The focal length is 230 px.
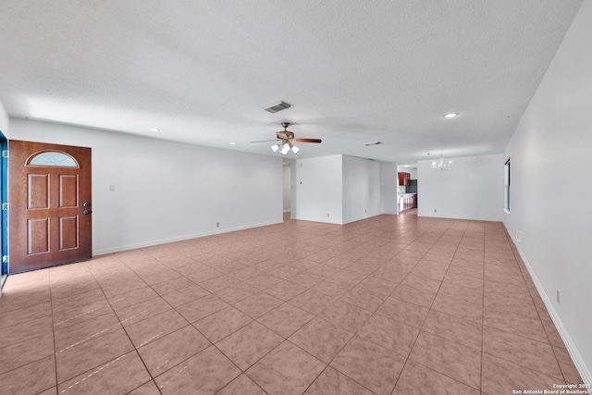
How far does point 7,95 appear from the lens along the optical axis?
2.82 metres

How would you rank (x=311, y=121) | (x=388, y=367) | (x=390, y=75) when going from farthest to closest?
1. (x=311, y=121)
2. (x=390, y=75)
3. (x=388, y=367)

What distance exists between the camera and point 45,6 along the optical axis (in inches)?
58.9

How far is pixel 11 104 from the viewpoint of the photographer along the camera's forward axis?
3.11 meters

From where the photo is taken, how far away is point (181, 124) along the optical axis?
411 cm

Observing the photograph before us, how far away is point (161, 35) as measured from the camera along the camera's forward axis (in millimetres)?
1765

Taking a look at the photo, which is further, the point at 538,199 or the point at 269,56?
the point at 538,199

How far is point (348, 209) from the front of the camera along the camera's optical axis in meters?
8.29

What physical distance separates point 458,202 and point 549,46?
8.10m

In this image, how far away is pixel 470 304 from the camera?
8.06 ft

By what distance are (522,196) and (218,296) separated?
16.4ft

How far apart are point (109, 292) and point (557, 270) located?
4.85 meters

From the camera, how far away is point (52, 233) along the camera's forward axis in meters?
3.92

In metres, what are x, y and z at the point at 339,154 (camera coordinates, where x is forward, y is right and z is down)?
(7.81, 1.51, -1.46)

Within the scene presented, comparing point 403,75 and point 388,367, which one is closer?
point 388,367

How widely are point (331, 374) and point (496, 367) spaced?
1.16m

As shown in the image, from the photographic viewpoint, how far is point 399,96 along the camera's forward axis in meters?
2.94

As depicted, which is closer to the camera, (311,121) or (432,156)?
(311,121)

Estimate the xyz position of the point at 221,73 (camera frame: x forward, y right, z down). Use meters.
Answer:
(2.35, -0.77, -1.28)

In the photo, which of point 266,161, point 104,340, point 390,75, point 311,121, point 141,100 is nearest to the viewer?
point 104,340

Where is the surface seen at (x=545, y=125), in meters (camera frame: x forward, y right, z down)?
(2.48, 2.72, -0.79)

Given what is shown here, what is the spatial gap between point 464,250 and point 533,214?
1753 millimetres

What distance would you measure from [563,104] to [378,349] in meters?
2.56
